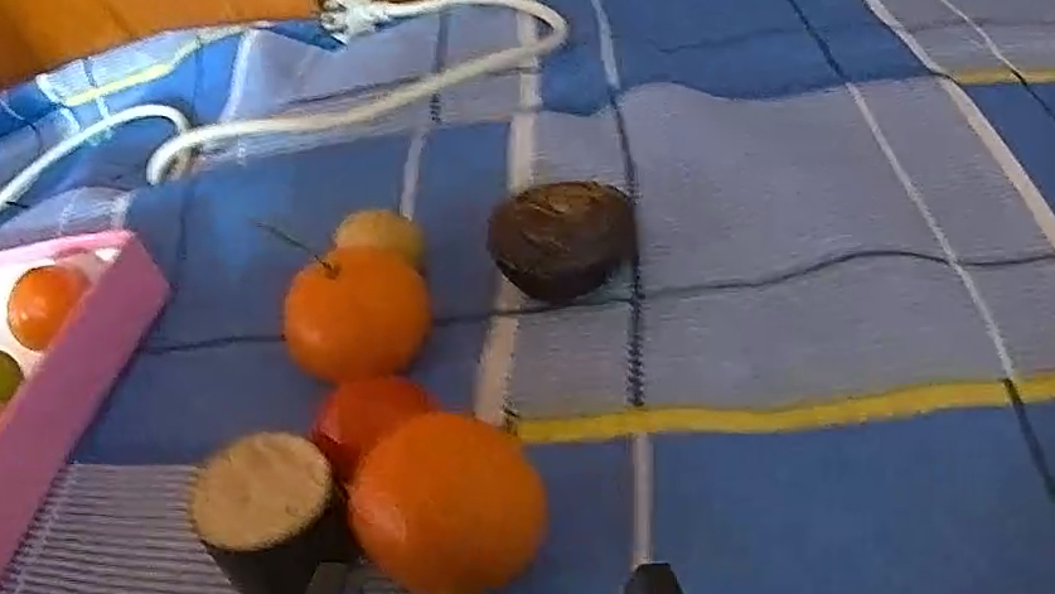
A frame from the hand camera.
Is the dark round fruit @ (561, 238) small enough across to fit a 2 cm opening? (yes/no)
No

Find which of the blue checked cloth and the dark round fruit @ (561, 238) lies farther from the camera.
The dark round fruit

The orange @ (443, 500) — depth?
14.3 cm

